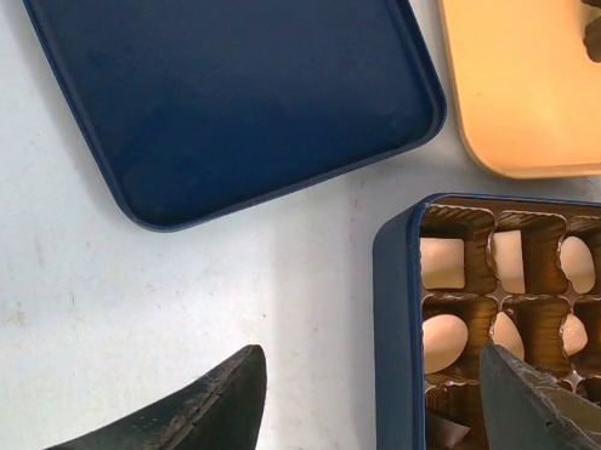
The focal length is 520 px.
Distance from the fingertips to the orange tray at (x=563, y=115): 0.262 metres.
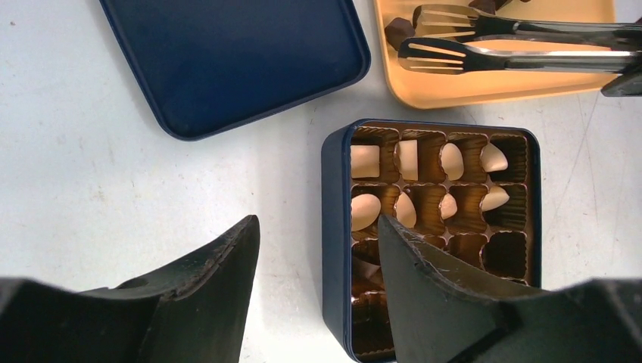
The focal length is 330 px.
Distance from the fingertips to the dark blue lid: 0.179 metres.
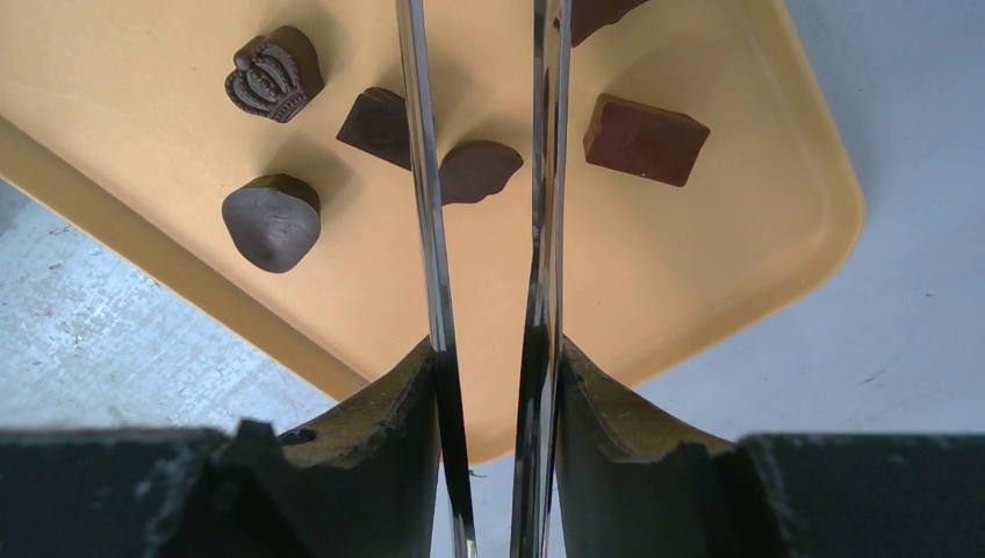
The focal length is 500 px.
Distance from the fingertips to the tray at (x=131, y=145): 0.141 metres.
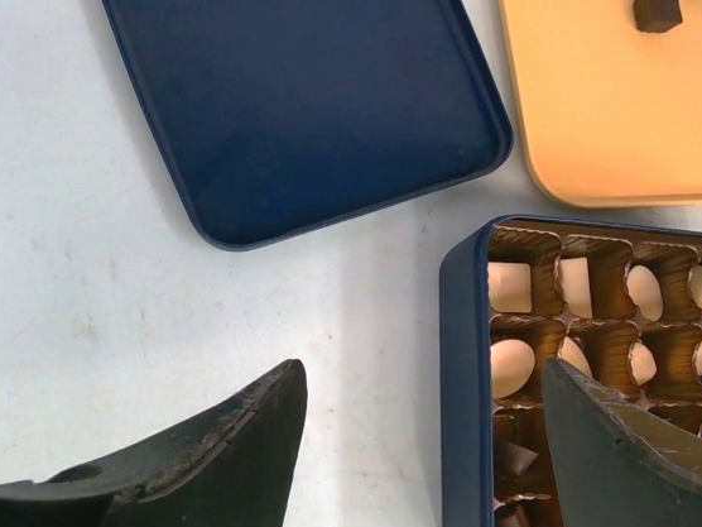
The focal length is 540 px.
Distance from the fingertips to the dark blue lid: 0.203 metres.
